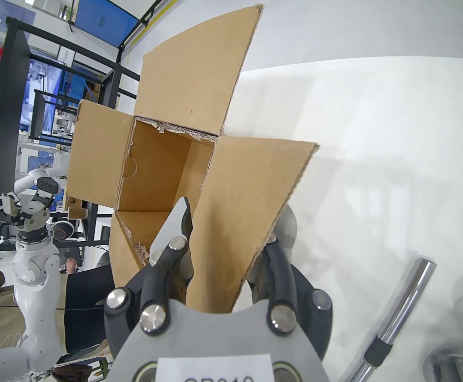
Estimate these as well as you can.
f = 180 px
Input: Estimate the camera's range to the long polished metal rod at pixel 402,304. Report lengths in mm.
Output: 176
Input: Width of the black grip at pixel 378,349 please. Report lengths in mm.
Output: 19
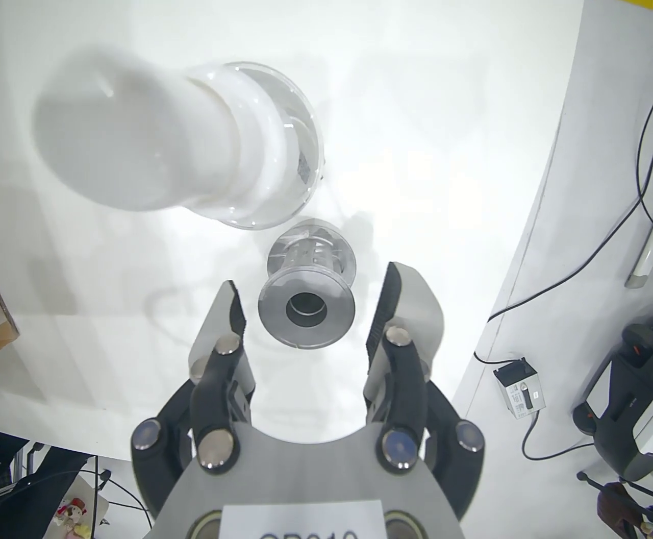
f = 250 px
Input: Estimate the camera's range to the small metal spool at pixel 307,308. Report lengths in mm.
Output: 119
Input: Width of the small metal spool at pixel 307,308 please. Report lengths in mm.
Output: 38
